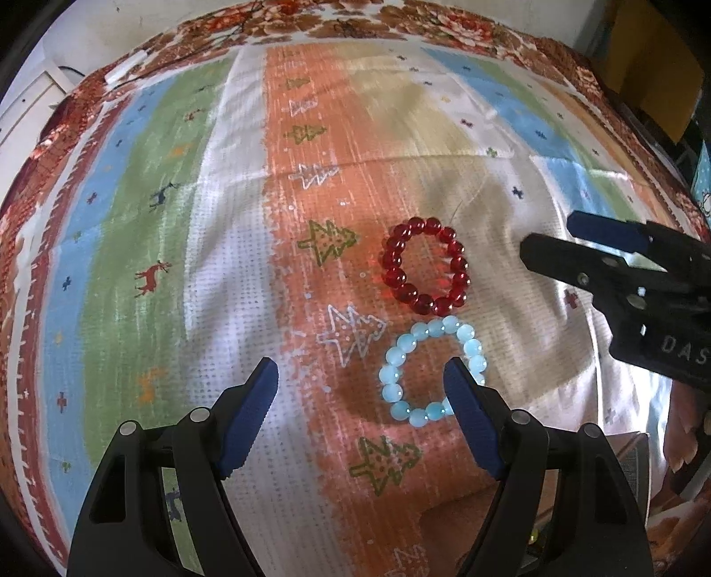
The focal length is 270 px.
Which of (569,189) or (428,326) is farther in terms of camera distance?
(569,189)

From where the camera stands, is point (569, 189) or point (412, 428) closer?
point (412, 428)

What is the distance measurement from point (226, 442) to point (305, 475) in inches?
3.34

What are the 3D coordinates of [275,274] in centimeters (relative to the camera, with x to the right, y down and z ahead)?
(-5.5, -1.2, 17.3)

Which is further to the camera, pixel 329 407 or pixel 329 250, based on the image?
pixel 329 250

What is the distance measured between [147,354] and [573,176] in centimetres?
48.3

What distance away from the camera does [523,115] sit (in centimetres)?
30.7

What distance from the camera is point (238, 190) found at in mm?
199

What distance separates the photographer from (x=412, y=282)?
0.180 meters

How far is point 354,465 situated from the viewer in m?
0.132

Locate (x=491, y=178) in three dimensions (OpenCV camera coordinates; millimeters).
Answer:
(128, -112, 228)

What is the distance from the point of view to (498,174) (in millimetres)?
232

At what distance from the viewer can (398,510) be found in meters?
0.122

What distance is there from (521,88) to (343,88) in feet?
1.356

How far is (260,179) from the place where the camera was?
8.12 inches

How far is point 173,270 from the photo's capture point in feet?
0.542

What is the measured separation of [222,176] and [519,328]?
273 mm

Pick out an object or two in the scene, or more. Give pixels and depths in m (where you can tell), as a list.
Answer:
- red bead bracelet (425,266)
- striped cloth (231,249): 0.177 m
- light blue bead bracelet (429,371)
